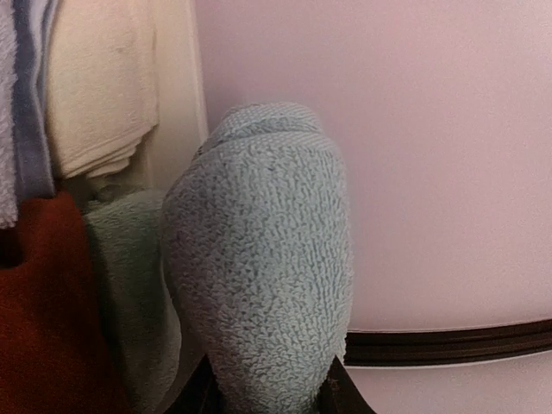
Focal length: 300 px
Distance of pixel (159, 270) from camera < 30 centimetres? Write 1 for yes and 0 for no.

1

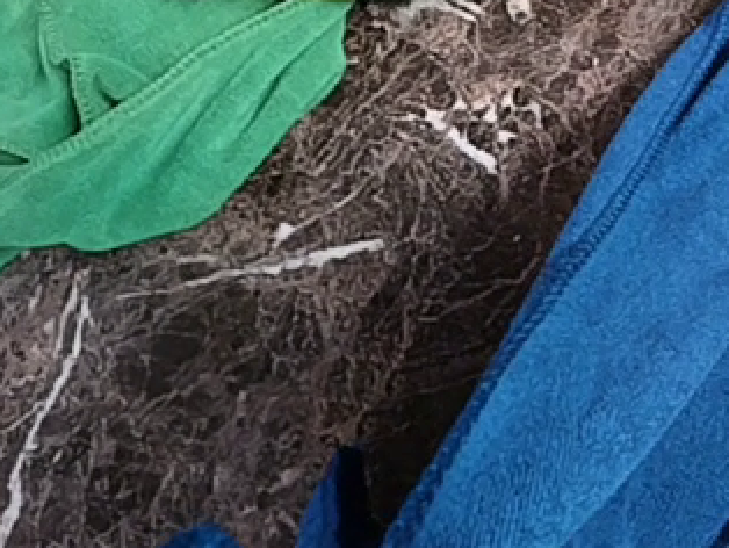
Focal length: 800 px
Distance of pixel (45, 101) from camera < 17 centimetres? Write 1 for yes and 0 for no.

0

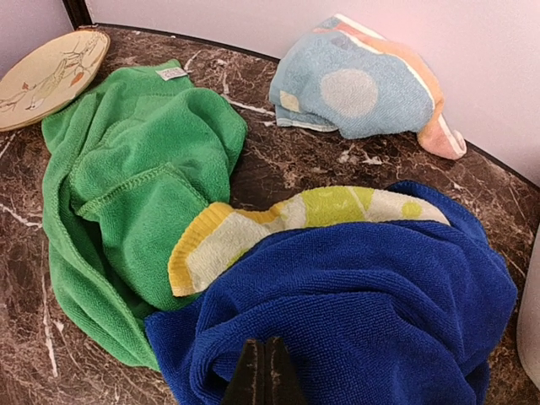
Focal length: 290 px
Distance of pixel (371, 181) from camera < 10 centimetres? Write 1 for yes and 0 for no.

0

